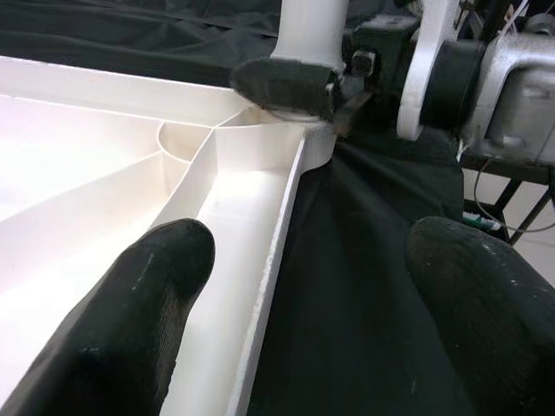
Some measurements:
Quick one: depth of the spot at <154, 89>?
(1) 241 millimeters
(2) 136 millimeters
1
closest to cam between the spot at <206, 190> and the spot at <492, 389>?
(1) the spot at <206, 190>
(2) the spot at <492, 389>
2
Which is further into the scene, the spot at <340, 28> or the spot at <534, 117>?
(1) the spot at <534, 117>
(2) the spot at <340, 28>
2
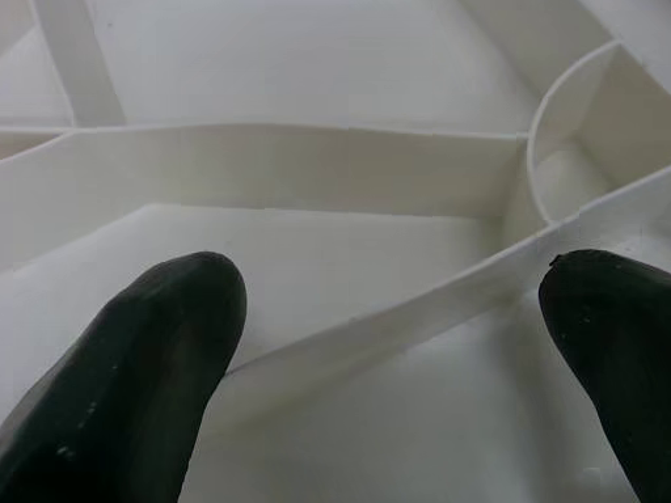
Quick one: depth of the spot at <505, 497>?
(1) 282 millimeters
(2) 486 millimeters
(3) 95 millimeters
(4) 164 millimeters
3
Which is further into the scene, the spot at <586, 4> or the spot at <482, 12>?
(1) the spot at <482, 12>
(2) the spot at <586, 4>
1
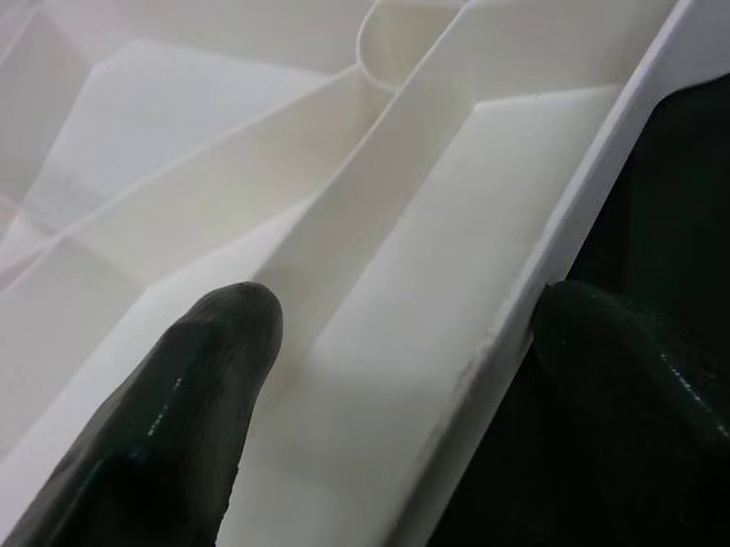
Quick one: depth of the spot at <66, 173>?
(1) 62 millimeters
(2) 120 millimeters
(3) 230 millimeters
3
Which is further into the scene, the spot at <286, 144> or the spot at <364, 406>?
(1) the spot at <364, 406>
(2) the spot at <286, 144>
2
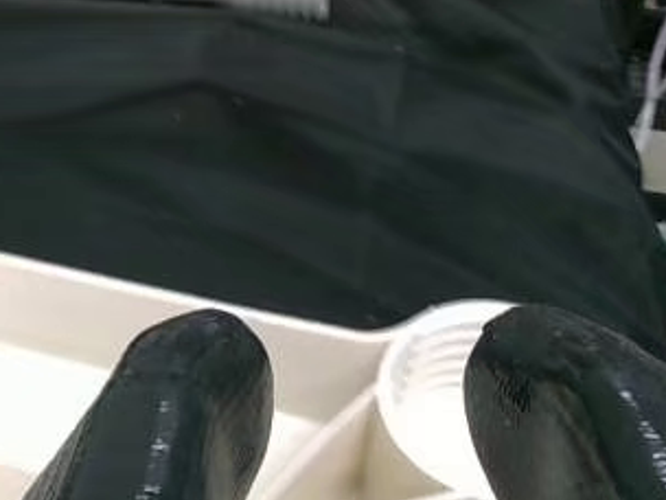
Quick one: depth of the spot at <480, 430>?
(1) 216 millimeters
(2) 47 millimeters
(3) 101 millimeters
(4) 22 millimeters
3
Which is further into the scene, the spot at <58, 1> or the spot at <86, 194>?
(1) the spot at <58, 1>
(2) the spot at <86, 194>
1
